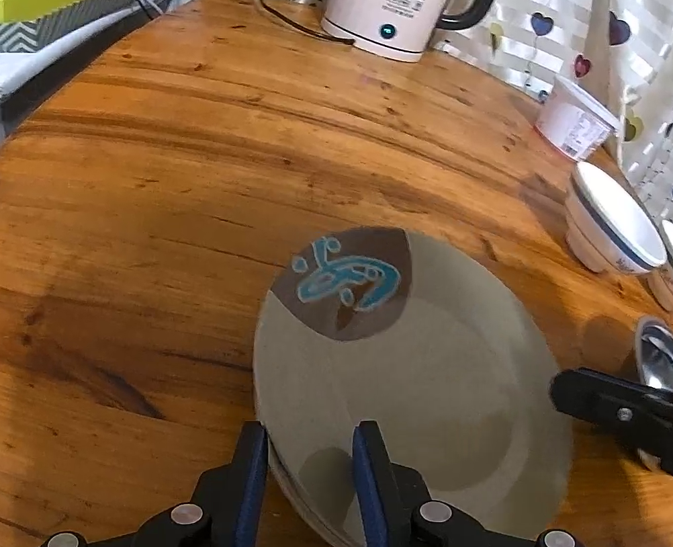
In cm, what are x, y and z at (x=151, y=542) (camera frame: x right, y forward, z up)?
(-3.5, 6.0, -5.0)

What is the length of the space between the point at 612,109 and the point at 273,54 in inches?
24.51

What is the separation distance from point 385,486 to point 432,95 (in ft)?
1.45

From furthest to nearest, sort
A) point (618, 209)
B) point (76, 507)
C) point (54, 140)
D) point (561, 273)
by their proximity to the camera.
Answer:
1. point (618, 209)
2. point (561, 273)
3. point (54, 140)
4. point (76, 507)

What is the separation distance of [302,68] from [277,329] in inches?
12.87

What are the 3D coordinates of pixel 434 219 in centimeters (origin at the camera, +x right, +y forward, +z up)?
(6.6, 27.3, 3.7)

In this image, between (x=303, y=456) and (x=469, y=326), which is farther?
(x=469, y=326)

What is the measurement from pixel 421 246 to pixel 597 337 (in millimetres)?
184

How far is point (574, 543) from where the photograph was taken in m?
0.06

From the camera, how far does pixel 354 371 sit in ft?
0.47

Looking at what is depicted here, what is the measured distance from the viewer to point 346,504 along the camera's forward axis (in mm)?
108

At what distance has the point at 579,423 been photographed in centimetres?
20.5

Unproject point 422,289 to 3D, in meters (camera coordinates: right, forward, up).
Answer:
(0.038, 0.179, -0.007)

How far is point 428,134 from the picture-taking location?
1.174 feet

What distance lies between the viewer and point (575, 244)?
0.31m

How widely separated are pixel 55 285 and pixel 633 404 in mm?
247

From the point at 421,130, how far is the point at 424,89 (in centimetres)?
12.3

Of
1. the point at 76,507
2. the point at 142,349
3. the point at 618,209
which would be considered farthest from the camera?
the point at 618,209

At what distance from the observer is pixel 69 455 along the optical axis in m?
0.12

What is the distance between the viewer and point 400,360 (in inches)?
6.15

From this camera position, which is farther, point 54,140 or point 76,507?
point 54,140

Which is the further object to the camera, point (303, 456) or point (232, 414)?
point (232, 414)

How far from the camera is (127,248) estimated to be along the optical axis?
0.18 metres
